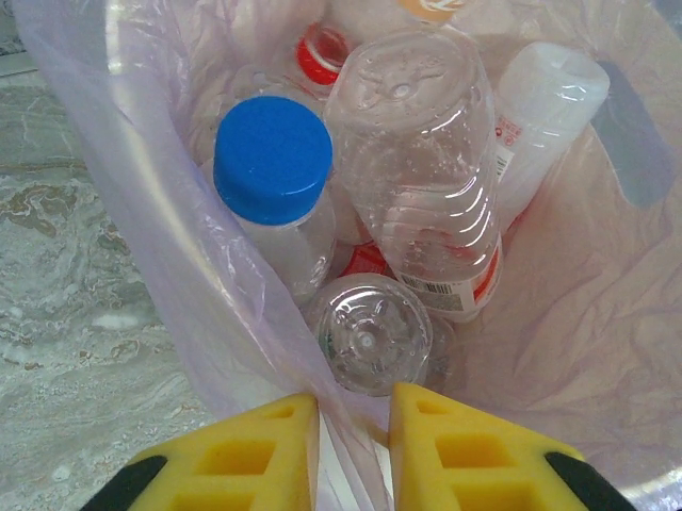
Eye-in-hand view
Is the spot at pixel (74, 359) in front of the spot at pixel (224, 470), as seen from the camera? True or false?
False

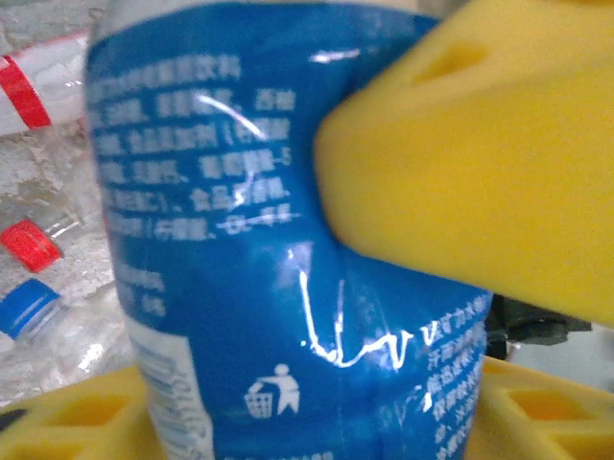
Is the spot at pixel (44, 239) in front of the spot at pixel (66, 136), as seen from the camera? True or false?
True

